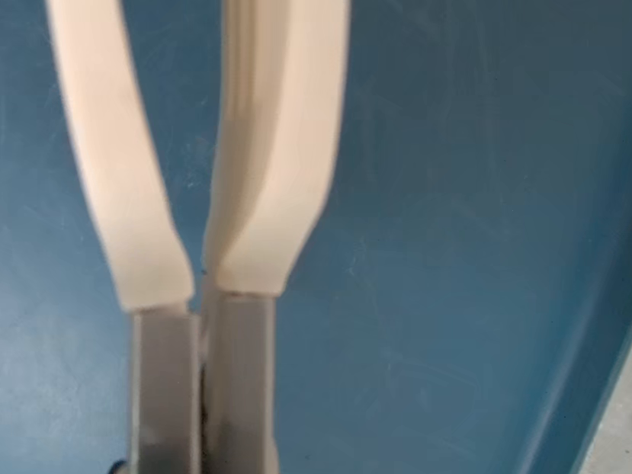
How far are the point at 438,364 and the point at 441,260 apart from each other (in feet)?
0.105

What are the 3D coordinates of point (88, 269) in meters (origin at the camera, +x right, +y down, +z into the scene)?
(-0.062, 0.009, 0.129)

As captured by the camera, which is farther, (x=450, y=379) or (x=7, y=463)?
(x=450, y=379)

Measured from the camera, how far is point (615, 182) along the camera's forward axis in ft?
0.576

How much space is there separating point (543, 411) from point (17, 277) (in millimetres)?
169

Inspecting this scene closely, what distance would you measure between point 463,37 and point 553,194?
5.2 cm

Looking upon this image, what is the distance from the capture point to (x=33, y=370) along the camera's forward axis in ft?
0.435

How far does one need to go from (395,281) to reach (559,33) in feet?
0.247

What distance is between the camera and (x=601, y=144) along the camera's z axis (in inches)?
6.68

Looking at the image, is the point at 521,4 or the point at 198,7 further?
the point at 521,4

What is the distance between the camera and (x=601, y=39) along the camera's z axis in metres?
0.159

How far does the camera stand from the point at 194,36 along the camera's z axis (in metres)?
0.122

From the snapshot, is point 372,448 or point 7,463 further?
point 372,448

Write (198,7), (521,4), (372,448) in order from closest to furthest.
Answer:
(198,7) < (521,4) < (372,448)

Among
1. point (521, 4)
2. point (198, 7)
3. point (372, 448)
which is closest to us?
point (198, 7)

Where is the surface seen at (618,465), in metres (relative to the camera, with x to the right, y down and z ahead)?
(0.099, 0.073, 0.219)

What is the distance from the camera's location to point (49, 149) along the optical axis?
0.117 metres

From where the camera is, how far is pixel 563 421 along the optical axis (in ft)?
0.635

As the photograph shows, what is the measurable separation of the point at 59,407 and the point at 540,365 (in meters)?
0.148

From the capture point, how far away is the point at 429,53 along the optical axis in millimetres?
144

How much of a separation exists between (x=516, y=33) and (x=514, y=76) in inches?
0.41

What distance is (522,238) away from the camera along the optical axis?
0.171 metres

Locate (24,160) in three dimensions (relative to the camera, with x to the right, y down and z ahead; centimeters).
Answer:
(-7.4, -1.8, 11.6)
